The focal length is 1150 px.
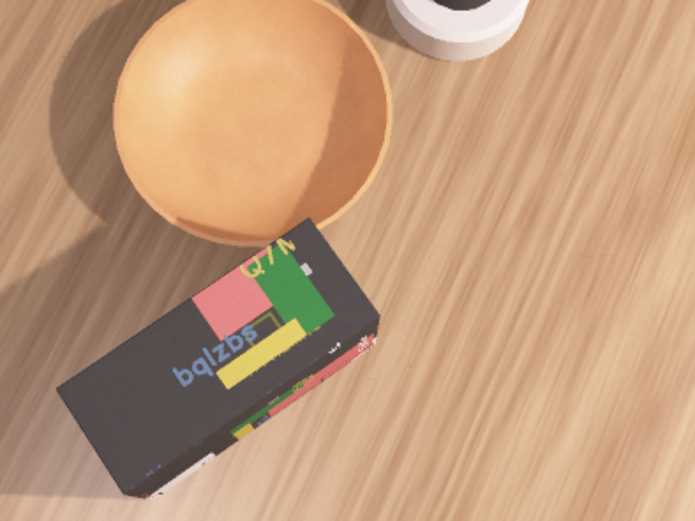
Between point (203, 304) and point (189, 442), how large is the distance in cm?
6.7

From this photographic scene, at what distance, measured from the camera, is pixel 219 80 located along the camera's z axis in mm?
691

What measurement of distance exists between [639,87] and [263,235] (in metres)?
0.246

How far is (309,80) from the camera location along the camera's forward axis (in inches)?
27.20

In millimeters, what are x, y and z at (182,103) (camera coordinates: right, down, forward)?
(-98, -93, 685)

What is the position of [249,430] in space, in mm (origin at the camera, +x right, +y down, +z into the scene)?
(-54, 93, 635)

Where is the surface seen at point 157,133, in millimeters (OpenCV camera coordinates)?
(-111, -74, 674)

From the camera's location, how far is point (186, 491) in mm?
640

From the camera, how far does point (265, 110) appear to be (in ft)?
2.254

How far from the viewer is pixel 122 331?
660 mm

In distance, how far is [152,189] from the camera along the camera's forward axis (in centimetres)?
65.1

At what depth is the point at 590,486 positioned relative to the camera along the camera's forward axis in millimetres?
642

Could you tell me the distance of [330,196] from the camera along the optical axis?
2.168ft

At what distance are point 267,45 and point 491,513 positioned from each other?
301 millimetres

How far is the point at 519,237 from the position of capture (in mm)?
674
